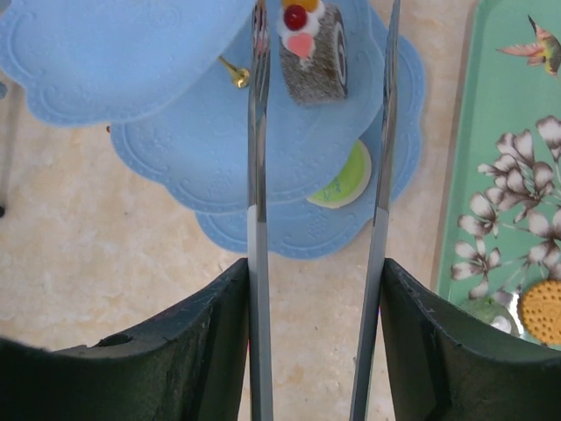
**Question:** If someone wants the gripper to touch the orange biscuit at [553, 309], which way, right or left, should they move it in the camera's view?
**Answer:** right

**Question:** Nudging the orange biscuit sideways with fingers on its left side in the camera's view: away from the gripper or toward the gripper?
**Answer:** away from the gripper

